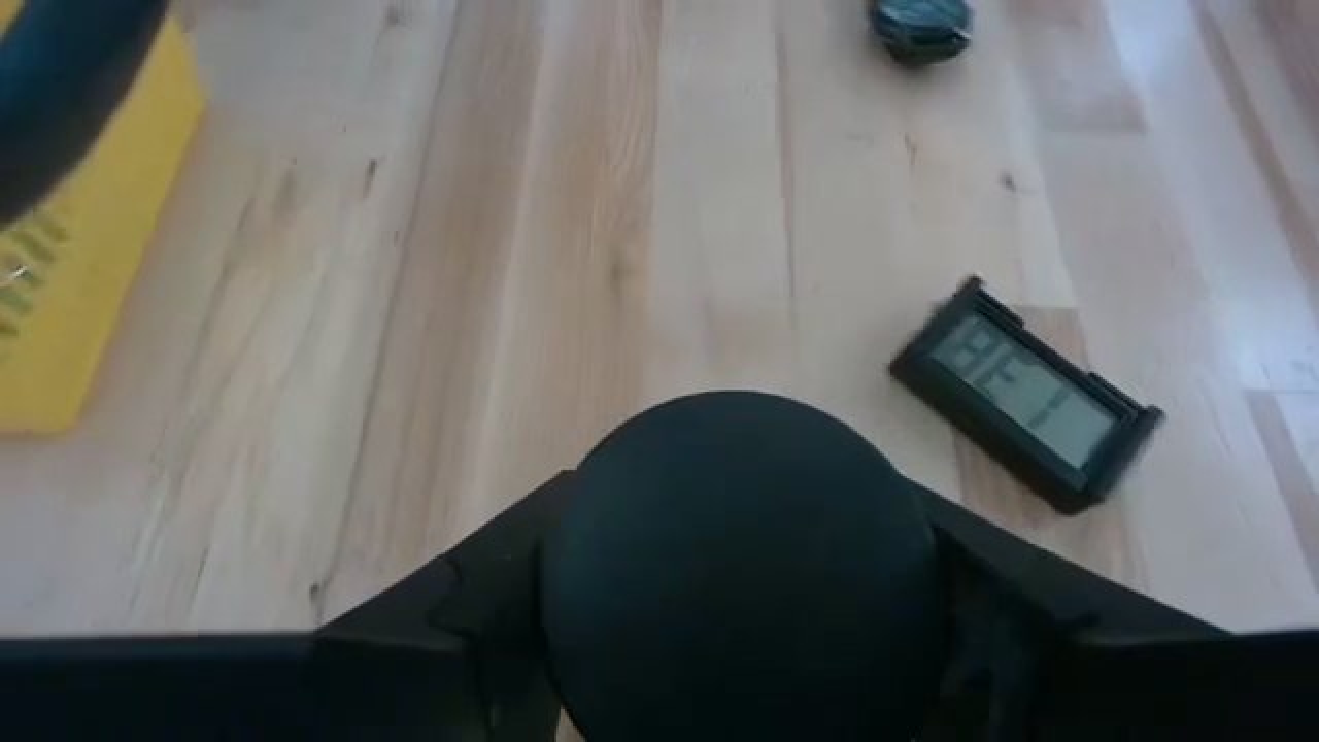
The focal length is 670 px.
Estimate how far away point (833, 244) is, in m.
0.213
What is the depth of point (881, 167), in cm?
22.7
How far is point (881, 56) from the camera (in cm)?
24.9
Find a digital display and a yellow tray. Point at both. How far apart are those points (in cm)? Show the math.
Digital display: at (986, 359), depth: about 18.4 cm
Yellow tray: at (71, 250), depth: about 17.6 cm
Gap across the image: about 24.9 cm
Depth gap = 18.4 - 17.6 = 0.8 cm
Distance = sqrt(gap across the image^2 + depth gap^2) = sqrt(24.9^2 + 0.8^2) = 24.9 cm
